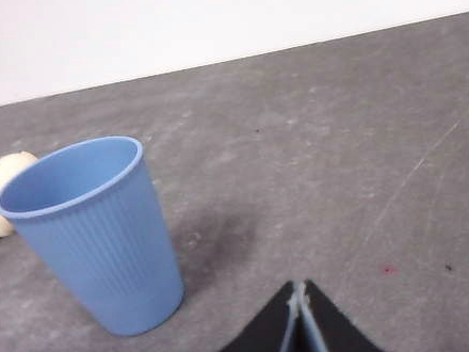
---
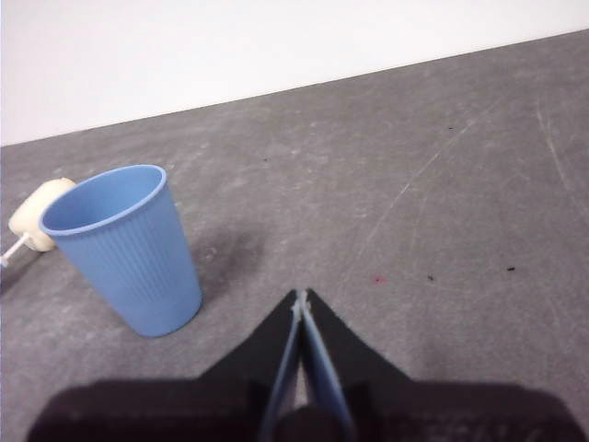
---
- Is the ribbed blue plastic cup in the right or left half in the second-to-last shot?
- left
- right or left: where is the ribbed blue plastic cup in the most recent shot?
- left
